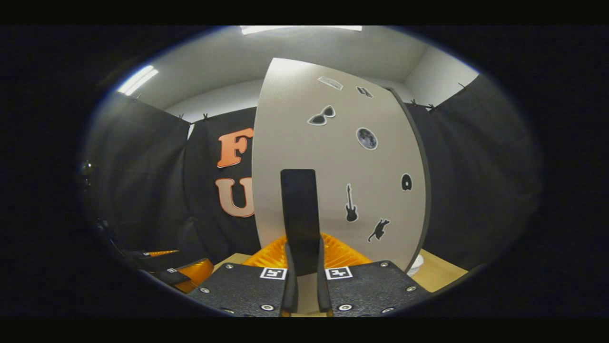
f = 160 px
depth of the surface at (228, 235)
Round it.
around 92 cm
how far the surface at (227, 259) from the surface at (219, 183)
Round it.
around 57 cm
Say how far the surface at (230, 220) is from the surface at (192, 184). Round it.
around 38 cm
Is the surface at (216, 173) nearer than 150 cm to the camera or not?
yes
distance camera the surface at (236, 187)
Round it.
around 92 cm
Under 40 cm from the camera, the surface at (230, 220)?
no
How far is the surface at (228, 235) to the surface at (216, 173)? Round it.
around 47 cm
